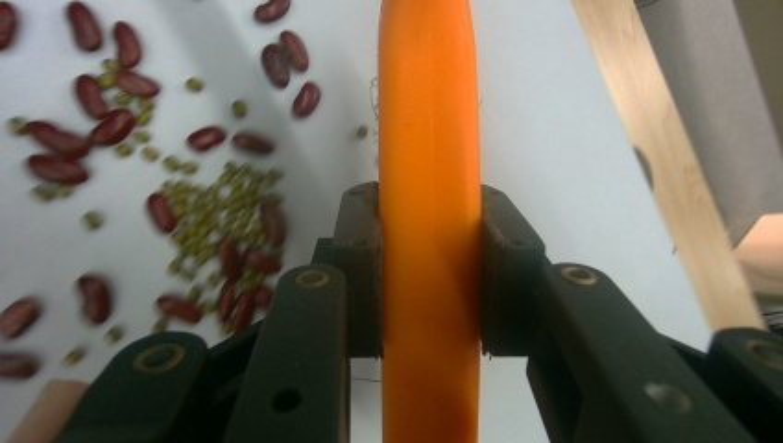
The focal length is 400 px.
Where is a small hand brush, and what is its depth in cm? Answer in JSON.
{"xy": [429, 185], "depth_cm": 7.6}
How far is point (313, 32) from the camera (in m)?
0.169
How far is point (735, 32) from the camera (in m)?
1.065
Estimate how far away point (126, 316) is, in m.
0.133
